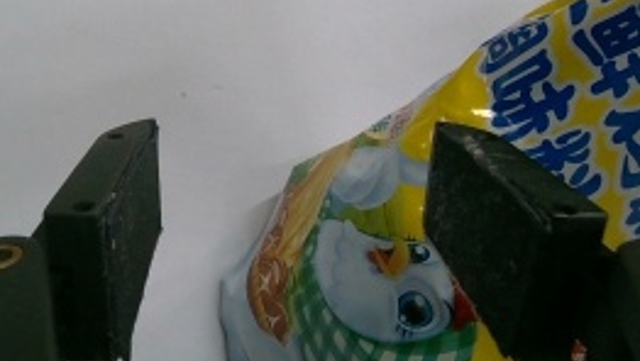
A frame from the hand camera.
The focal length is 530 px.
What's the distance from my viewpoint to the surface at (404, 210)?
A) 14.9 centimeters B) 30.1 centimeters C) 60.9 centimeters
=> A) 14.9 centimeters
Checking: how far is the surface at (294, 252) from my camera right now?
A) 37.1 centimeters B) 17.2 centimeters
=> B) 17.2 centimeters
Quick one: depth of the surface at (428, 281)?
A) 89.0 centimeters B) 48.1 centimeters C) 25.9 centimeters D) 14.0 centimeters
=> D) 14.0 centimeters
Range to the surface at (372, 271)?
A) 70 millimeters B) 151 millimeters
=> B) 151 millimeters
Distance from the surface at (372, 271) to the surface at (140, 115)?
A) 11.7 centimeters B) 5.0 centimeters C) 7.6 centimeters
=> A) 11.7 centimeters
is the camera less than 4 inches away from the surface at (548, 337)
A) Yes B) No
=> A) Yes
